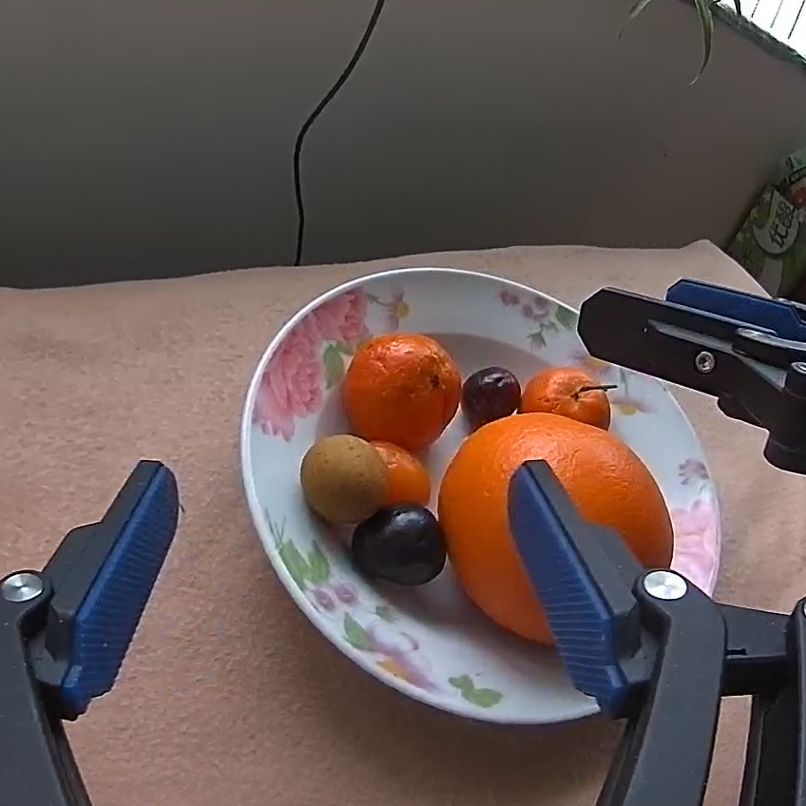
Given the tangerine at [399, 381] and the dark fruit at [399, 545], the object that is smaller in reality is the dark fruit.
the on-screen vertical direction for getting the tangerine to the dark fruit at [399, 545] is down
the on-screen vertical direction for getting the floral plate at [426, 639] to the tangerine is up
